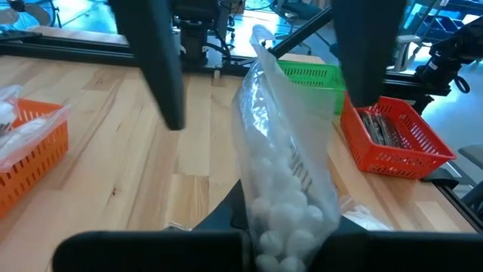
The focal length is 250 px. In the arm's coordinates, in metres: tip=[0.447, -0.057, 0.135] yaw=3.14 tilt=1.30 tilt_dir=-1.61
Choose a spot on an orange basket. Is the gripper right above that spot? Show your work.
Orange basket: at (19, 180)
Spot straight below the gripper: (265, 181)
Error right in the image: about -0.216 m
Error up in the image: about 0.091 m
Image right, in the arm's axes = (cos(yaw), sin(yaw)) = (cos(3.14), sin(3.14)) = (-1.000, 0.002)
Image up, in the arm's axes = (-sin(yaw), cos(yaw)) = (-0.002, -1.000)
Move = error right * image right + error up * image up = -0.216 * (-1.000, 0.002) + 0.091 * (-0.002, -1.000) = (0.216, -0.091) m
Target = tip + move = (0.447, -0.057) + (0.216, -0.091) = (0.663, -0.148) m
Length of the move = sqrt(0.216^2 + (-0.091)^2) = 0.234 m
Lined up (within 0.02 m)? 0.234 >= 0.02, so no
